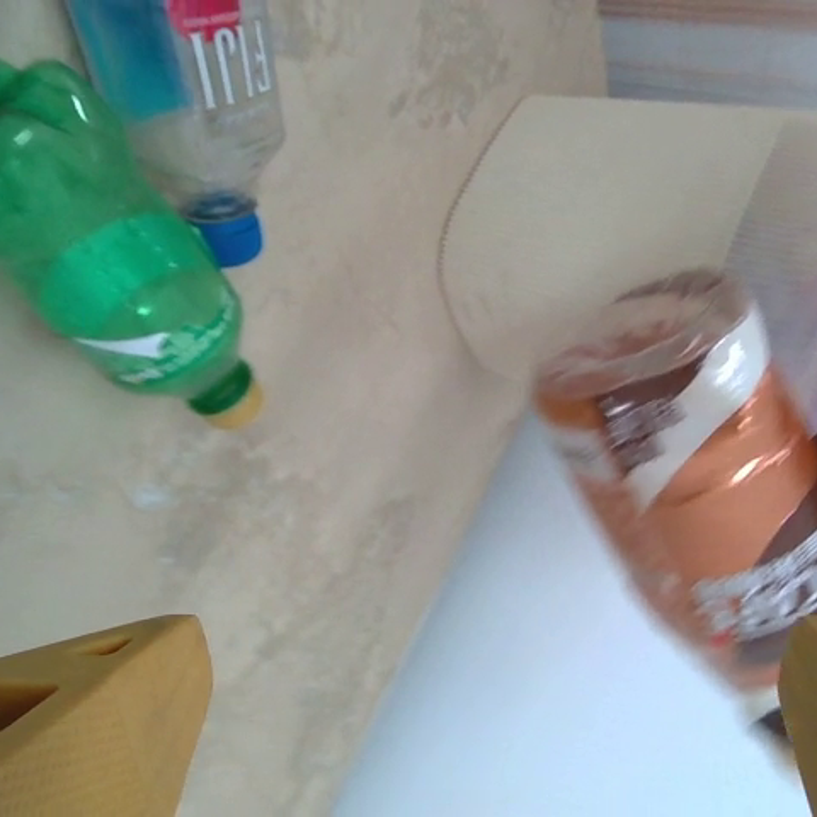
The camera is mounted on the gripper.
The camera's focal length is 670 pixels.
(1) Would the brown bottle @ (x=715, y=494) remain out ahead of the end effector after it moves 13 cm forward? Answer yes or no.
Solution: no
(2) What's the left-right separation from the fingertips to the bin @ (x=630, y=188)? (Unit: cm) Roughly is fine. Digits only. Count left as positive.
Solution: -9
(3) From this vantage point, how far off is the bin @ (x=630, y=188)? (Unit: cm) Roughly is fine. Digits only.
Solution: 45
